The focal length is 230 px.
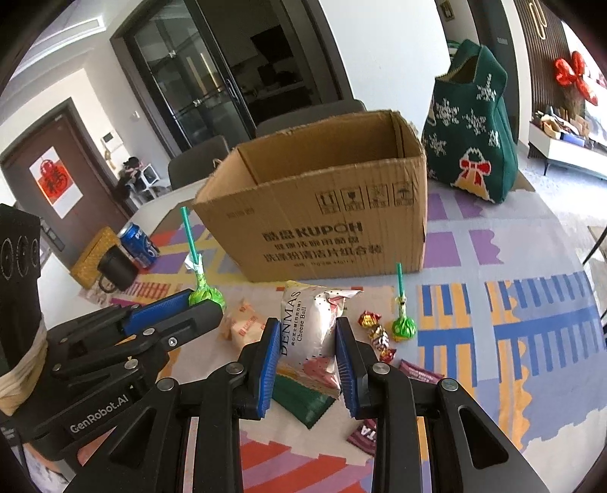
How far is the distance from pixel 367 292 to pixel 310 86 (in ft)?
5.102

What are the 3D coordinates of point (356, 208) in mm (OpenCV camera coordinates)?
(42, -45, 190)

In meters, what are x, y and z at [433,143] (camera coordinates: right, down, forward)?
(0.190, -0.176, 0.282)

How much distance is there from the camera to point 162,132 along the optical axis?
56.87 inches

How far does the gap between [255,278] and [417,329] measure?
213mm

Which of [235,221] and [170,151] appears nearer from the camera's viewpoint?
[235,221]

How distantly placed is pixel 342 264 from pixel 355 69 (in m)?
1.228

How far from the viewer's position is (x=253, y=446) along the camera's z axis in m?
0.174

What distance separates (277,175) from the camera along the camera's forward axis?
0.334 m

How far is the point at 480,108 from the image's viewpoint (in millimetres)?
195

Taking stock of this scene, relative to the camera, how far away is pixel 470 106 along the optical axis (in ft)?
0.666

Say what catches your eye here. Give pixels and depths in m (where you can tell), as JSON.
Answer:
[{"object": "maroon packet", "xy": [419, 375]}, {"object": "black mug", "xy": [115, 270], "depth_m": 0.427}, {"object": "green knitted bag", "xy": [474, 132], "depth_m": 0.220}, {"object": "blue soda can", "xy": [140, 239], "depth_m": 0.436}]

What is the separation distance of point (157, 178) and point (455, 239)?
7.648 ft

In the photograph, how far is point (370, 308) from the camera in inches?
9.53

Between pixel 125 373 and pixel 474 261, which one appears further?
pixel 474 261

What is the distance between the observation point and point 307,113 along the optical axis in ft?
1.960

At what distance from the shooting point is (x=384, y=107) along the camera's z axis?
41.27 inches

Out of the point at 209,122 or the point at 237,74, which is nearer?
the point at 209,122
